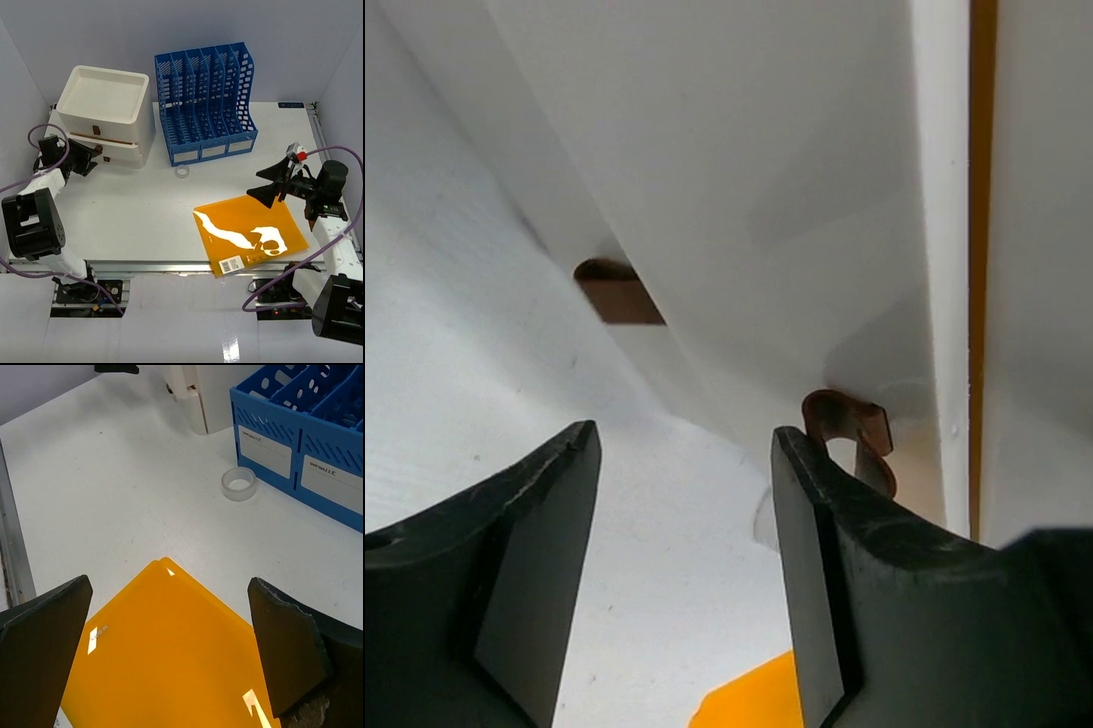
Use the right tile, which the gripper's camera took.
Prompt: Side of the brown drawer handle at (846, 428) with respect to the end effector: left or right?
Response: Right

